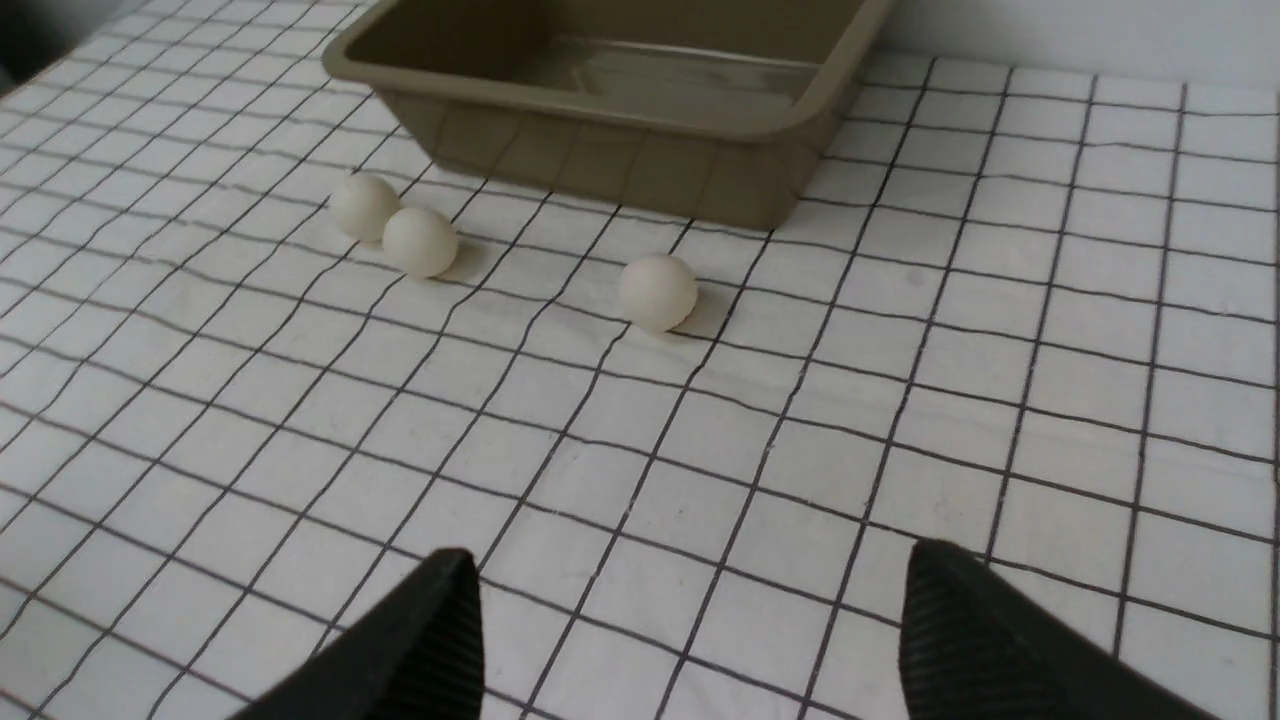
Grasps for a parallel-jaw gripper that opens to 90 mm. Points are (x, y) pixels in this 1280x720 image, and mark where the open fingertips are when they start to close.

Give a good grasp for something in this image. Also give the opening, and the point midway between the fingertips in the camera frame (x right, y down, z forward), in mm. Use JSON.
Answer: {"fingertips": [[607, 299], [715, 330]], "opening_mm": 63, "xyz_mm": [0, -31, 456]}

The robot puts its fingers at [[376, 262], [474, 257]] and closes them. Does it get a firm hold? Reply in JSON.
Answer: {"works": true}

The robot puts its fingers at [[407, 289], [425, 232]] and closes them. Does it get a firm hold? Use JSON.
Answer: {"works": true}

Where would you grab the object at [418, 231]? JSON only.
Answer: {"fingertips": [[380, 264], [471, 252]]}

